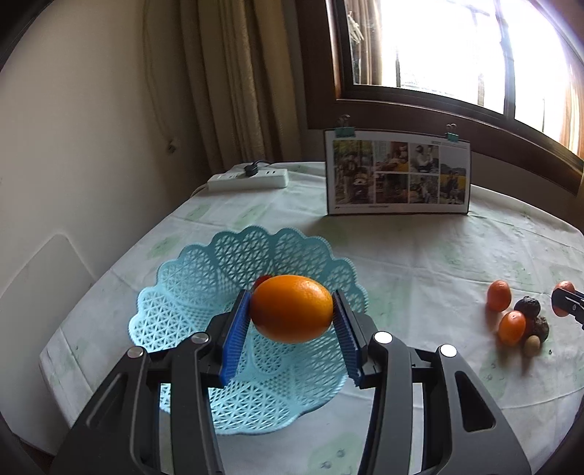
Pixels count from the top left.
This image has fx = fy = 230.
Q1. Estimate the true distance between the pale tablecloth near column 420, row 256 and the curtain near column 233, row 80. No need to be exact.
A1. 29 in.

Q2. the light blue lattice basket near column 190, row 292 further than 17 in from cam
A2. No.

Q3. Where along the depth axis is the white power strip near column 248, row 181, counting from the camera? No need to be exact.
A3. 19 in.

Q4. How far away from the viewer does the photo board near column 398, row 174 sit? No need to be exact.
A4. 13 in.

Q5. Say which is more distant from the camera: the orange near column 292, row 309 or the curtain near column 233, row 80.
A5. The curtain.

